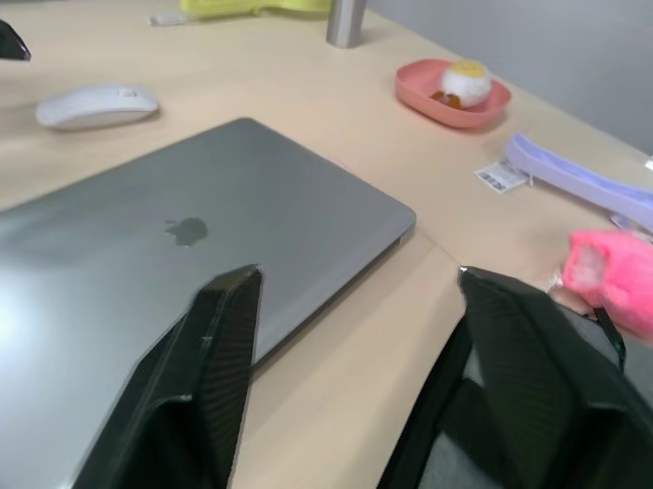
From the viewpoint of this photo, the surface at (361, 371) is 10 inches away.
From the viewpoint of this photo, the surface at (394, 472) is 8 inches away.
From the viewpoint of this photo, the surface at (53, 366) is 8 inches away.
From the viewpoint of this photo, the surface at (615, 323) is 12 inches away.
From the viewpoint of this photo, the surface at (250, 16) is 27 inches away.
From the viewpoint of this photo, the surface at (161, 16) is 24 inches away.
